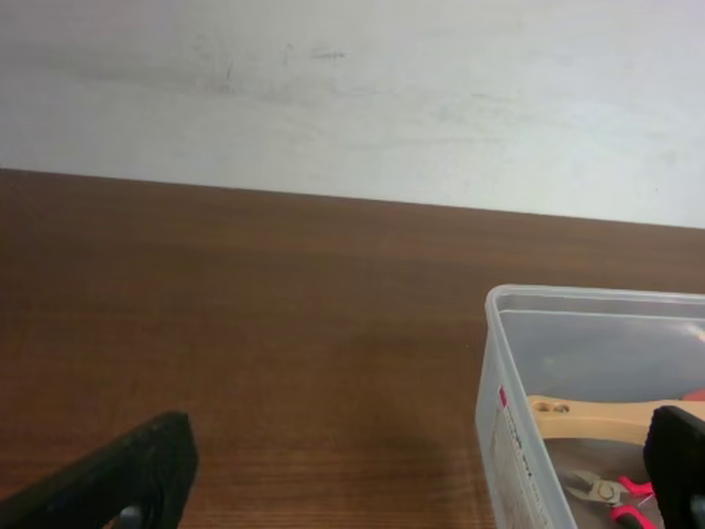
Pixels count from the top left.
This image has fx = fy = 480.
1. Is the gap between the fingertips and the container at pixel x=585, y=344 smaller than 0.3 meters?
yes
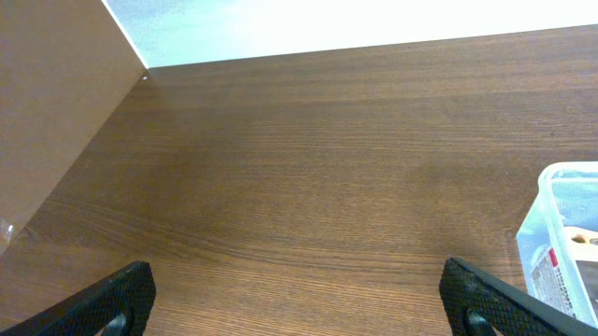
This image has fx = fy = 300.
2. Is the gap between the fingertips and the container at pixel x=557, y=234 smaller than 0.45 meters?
yes
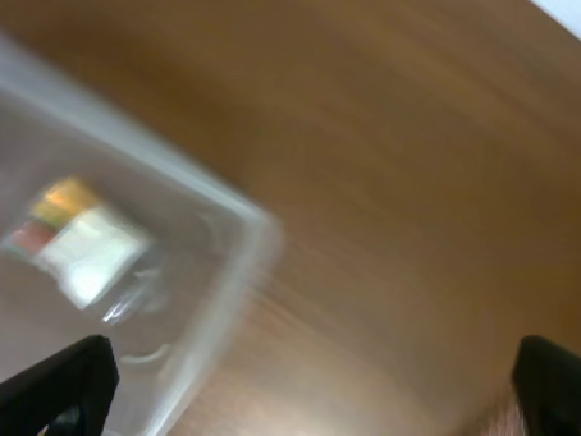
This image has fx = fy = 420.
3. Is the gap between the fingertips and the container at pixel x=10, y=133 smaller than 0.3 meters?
no
